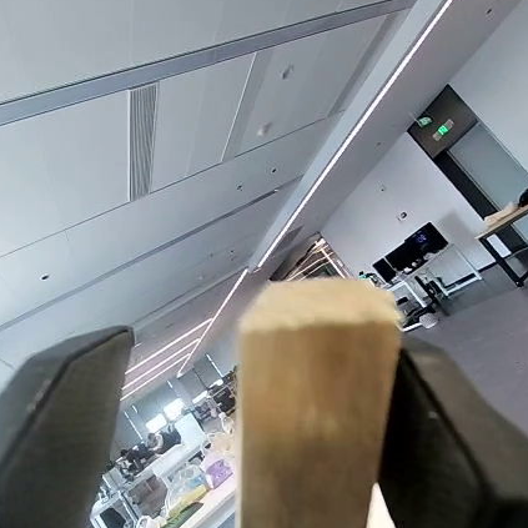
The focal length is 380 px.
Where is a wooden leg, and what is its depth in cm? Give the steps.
Pixel: (320, 338)
Edge pixels: (239, 418), (385, 420)
Apparent span = sqrt((385 - 239)**2 + (420 - 418)**2) = 146 px
Physical span ~ 2.7 cm
Distance = focal length * physical span / apparent span = 380 * 2.7 / 146 = 7.0 cm
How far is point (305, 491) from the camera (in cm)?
7.2
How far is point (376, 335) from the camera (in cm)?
6.5
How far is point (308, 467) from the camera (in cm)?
7.0
